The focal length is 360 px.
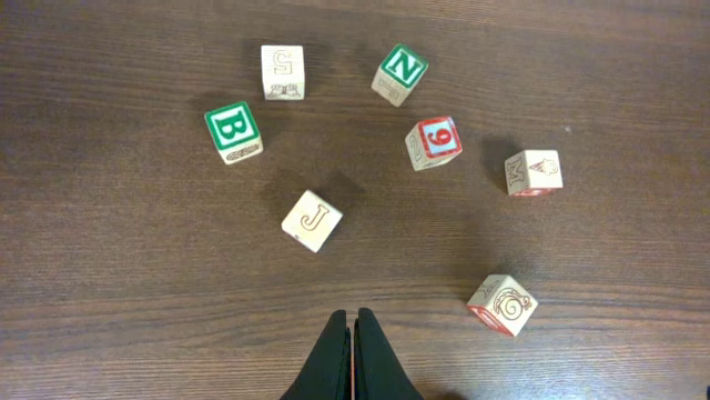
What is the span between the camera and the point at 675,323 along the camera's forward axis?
0.306 metres

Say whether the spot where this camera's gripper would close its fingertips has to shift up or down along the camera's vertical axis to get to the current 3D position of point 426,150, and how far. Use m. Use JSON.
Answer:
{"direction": "up", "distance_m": 0.071}

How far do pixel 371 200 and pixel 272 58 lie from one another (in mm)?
129

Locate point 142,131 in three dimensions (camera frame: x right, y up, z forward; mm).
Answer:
(-160, 52, 268)

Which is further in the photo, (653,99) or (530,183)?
(653,99)

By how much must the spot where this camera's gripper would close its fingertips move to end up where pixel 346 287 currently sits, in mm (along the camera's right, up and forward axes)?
(-6, -30, 173)

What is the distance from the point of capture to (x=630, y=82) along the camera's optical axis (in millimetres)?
354

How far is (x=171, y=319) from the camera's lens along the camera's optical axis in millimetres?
245

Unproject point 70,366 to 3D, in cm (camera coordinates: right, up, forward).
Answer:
(-18.4, -10.6, 23.0)

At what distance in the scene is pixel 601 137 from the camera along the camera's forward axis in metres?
0.334

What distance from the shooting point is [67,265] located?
0.241 m

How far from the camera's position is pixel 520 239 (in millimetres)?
299

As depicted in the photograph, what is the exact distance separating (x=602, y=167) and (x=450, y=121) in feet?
0.540

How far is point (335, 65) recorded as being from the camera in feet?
1.000

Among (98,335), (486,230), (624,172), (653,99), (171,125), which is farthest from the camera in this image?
(653,99)

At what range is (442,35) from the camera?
0.329 m

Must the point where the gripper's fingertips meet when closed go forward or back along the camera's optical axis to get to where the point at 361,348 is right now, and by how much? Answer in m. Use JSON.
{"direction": "back", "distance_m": 0.022}

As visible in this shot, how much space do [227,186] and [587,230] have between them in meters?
0.303

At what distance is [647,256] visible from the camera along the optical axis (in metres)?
0.316

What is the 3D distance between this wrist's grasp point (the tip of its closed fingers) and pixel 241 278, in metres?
0.183

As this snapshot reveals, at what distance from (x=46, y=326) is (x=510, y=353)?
32.8 centimetres

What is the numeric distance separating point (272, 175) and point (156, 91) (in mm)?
110

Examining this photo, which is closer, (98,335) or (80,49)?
(98,335)

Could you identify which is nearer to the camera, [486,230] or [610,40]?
[486,230]

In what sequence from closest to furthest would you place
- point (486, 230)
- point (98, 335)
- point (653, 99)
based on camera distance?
1. point (98, 335)
2. point (486, 230)
3. point (653, 99)

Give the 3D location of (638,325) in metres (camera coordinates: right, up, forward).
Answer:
(0.238, -0.104, 0.301)

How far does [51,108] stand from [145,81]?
0.067 m
